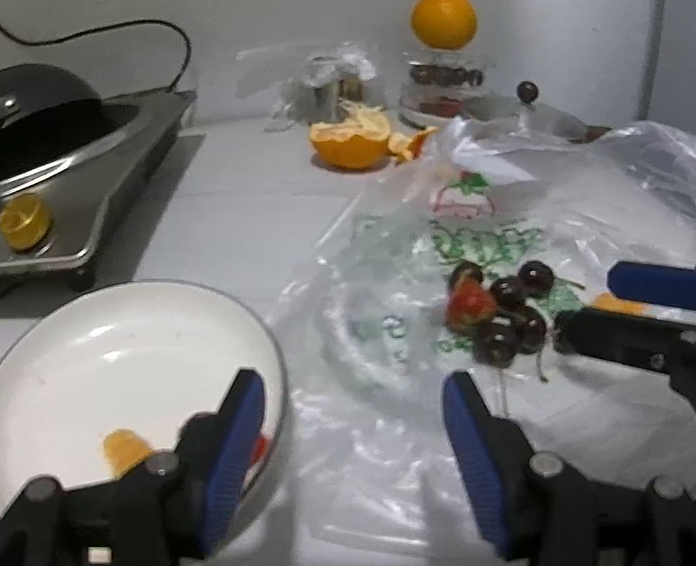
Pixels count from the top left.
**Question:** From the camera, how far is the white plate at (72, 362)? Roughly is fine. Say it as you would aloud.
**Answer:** nine inches

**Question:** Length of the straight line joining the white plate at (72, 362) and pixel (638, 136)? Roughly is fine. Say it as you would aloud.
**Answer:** seventeen inches

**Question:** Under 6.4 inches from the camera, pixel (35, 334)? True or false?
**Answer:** false

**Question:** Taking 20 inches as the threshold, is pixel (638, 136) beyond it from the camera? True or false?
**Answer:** false

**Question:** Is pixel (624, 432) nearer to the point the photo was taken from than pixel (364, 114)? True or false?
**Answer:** true

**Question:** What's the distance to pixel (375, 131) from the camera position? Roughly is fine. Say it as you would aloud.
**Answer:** nineteen inches

